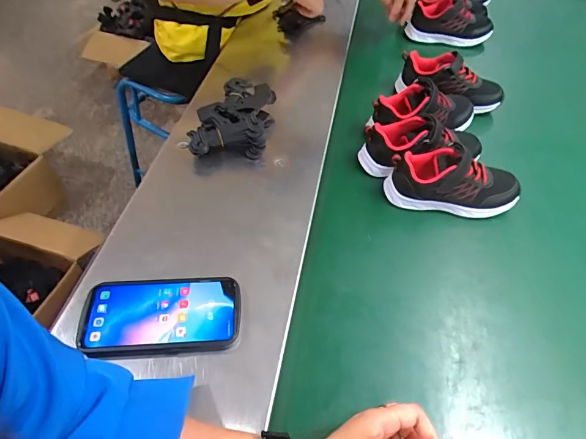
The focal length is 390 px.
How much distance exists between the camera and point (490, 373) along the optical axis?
16.68 inches

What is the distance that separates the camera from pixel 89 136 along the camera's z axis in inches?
64.41

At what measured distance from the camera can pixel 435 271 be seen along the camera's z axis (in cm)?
50.2

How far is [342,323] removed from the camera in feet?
1.504

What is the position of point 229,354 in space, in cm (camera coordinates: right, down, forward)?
(-6.7, 14.2, 40.9)

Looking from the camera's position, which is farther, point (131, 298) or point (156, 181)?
point (156, 181)

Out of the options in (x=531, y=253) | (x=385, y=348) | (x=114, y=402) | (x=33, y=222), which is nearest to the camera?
(x=114, y=402)

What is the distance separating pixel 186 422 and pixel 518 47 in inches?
36.79

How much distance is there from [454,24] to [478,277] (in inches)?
23.57

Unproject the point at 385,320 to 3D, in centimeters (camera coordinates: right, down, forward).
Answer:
(10.9, 11.9, 45.9)

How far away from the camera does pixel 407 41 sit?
2.884ft

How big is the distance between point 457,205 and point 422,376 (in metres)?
0.250

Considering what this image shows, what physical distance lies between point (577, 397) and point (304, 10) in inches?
29.90

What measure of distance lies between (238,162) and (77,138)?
1342 mm

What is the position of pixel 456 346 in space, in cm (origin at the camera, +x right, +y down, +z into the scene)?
(18.5, 14.4, 44.0)

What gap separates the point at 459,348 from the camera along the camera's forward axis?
439 millimetres

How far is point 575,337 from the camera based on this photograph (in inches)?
17.77

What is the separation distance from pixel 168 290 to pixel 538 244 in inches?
18.93

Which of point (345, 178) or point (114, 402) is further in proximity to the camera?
point (345, 178)

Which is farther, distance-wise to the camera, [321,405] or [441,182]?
[441,182]

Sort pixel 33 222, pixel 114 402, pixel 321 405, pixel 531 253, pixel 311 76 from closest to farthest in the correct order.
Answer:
pixel 114 402 < pixel 321 405 < pixel 531 253 < pixel 311 76 < pixel 33 222

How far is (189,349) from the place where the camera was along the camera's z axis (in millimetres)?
397

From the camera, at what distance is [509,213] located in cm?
55.8
